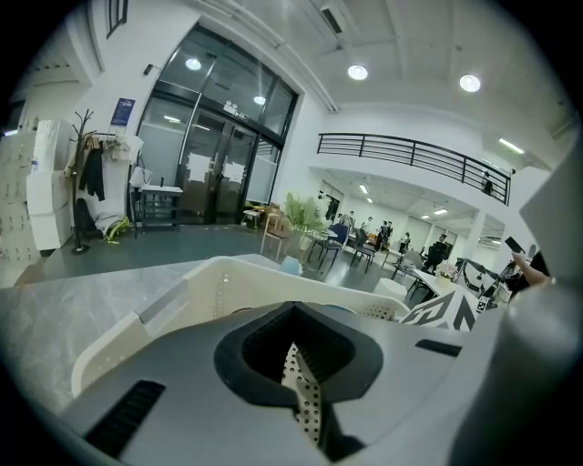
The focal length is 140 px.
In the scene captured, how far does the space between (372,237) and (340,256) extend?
10.963ft

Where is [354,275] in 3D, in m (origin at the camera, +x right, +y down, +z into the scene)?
(1.228, 0.756, 2.465)

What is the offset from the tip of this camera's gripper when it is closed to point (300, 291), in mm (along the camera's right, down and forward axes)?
(8, 43, 118)

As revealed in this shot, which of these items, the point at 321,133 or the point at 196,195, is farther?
the point at 321,133

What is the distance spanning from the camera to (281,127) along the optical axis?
347.9 cm

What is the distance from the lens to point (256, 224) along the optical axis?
11.640ft

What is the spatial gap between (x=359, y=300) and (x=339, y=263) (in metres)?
2.820

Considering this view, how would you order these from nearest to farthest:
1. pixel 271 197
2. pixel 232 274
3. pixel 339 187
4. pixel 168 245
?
pixel 232 274 → pixel 168 245 → pixel 271 197 → pixel 339 187

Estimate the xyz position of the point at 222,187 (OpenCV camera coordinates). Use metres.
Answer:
(-1.589, -1.149, 2.934)

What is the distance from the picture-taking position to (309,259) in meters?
2.597

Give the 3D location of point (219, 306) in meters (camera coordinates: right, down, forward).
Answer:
(-0.136, 0.133, 0.228)

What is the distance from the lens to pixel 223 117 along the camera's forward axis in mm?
2272

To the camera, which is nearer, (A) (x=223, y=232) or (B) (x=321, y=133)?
(A) (x=223, y=232)

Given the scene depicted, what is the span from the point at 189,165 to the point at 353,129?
4.732 m

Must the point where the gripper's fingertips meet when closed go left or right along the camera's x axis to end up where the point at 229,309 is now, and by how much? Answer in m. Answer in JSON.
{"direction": "left", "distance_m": 0.129}

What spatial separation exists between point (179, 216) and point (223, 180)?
1260mm

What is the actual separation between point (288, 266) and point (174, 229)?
114.92 inches

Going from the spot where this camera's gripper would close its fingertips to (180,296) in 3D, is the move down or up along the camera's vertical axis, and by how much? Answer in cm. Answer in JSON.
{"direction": "down", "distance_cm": 2.1}

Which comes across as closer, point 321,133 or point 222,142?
point 222,142

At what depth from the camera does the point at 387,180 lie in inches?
129.58

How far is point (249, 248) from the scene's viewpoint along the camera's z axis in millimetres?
2499

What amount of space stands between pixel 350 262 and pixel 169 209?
158.90 inches

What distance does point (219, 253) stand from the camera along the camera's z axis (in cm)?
201.0

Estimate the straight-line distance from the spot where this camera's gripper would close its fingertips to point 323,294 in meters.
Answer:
0.136

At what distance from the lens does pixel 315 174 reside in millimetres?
4834

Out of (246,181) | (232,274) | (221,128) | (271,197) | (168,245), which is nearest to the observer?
(232,274)

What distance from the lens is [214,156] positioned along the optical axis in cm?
252.5
